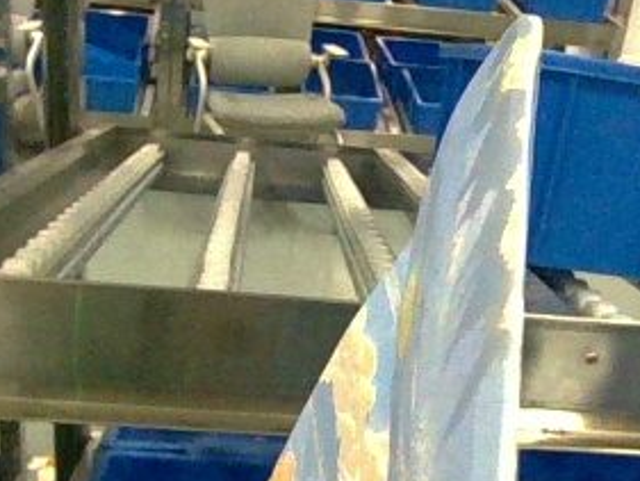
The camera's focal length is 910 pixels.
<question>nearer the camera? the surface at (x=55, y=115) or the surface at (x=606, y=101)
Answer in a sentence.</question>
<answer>Between the surface at (x=55, y=115) and the surface at (x=606, y=101), the one closer to the camera is the surface at (x=606, y=101).</answer>
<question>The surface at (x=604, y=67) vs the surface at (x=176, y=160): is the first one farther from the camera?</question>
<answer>Nope.</answer>
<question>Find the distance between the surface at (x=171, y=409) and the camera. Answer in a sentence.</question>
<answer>From the lens, the surface at (x=171, y=409) is about 0.620 m away.</answer>
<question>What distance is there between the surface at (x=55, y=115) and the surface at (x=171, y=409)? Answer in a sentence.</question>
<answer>The 3D distance between the surface at (x=55, y=115) and the surface at (x=171, y=409) comes to 0.720 m.</answer>
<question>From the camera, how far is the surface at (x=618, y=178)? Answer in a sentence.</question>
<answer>The range from the camera to the surface at (x=618, y=178) is 0.743 m.</answer>
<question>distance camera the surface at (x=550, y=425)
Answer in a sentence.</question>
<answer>From the viewpoint of this photo, the surface at (x=550, y=425) is 0.634 m away.</answer>
